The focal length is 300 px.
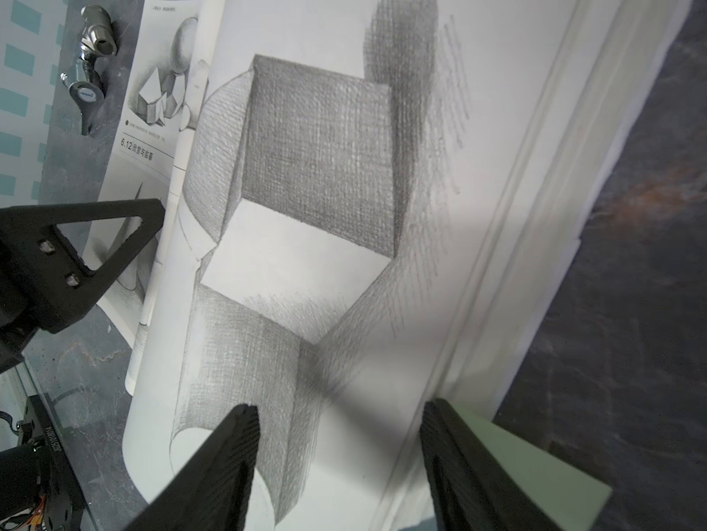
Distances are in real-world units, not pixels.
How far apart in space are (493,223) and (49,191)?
0.594 metres

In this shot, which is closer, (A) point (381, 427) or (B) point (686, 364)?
(B) point (686, 364)

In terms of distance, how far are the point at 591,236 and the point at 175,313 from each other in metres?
0.188

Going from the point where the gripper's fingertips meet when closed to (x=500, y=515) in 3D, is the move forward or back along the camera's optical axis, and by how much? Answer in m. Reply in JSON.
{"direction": "back", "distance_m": 0.039}

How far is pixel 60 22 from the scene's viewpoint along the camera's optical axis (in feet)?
1.485

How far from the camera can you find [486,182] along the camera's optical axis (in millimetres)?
96

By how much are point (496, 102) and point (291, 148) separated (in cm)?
7.4

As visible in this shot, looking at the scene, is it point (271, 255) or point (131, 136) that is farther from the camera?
point (131, 136)

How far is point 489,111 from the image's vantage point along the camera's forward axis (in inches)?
3.65

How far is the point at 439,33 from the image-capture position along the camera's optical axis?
0.096 m

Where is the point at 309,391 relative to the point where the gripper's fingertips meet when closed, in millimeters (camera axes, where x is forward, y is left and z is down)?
(31, 15, 2)

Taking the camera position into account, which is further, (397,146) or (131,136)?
(131,136)

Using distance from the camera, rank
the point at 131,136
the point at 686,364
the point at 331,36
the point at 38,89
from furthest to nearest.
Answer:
the point at 38,89 > the point at 131,136 > the point at 331,36 > the point at 686,364

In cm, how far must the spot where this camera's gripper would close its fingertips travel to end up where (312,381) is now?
3.3

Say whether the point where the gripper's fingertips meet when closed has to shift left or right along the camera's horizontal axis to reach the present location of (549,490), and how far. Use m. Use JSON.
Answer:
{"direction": "right", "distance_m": 0.065}

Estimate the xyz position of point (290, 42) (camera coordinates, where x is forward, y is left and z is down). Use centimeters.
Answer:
(11.8, 2.6, -8.5)

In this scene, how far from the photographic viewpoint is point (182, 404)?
0.523ft

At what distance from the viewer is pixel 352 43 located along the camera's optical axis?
10.8cm

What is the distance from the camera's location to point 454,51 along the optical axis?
94 mm

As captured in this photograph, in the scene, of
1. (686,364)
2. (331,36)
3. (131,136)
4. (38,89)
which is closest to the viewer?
(686,364)

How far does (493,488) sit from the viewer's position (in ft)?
0.207

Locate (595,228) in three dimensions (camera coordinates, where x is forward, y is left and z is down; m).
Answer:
(0.095, -0.074, -0.011)

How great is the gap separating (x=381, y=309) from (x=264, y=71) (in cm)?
10.4

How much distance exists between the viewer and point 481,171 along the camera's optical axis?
0.314 feet

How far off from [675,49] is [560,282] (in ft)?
0.222

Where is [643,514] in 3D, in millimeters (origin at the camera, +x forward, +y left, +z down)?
(89, -81, 65)

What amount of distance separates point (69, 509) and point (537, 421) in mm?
422
